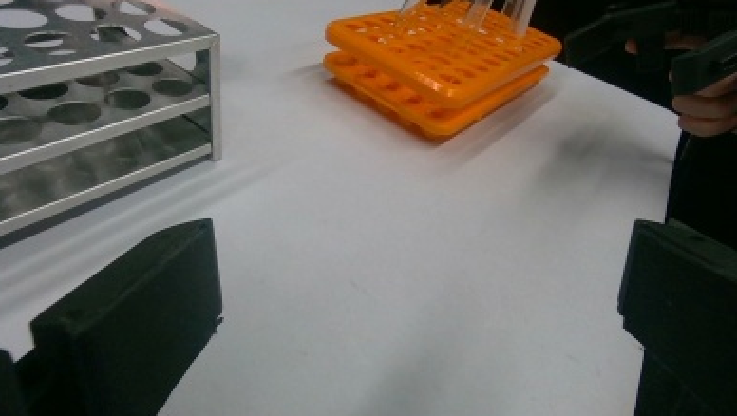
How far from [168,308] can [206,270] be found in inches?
0.48

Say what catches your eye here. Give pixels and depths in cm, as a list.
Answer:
- metal rack (94,92): 19.2 cm
- orange rack (445,57): 31.7 cm

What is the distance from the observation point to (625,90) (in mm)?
550

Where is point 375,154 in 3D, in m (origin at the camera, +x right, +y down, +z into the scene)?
(0.005, -0.037, 0.285)

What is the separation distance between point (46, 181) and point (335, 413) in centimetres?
15.5

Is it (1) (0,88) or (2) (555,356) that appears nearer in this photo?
(1) (0,88)

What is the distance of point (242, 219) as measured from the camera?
21.5 centimetres

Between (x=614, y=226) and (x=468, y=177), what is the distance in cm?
11.0

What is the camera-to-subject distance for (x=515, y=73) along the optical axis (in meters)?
0.338

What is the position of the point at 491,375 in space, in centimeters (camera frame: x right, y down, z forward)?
(5.4, 7.4, 18.0)

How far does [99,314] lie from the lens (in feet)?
0.191

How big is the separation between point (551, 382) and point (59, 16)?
0.268 metres

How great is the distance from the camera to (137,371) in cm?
6.6

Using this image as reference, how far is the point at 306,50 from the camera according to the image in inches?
15.13

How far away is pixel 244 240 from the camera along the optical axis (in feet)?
0.672

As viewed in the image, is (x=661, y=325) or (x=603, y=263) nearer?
(x=661, y=325)

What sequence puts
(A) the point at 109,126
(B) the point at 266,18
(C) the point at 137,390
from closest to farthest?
1. (C) the point at 137,390
2. (A) the point at 109,126
3. (B) the point at 266,18

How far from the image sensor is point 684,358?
0.216ft
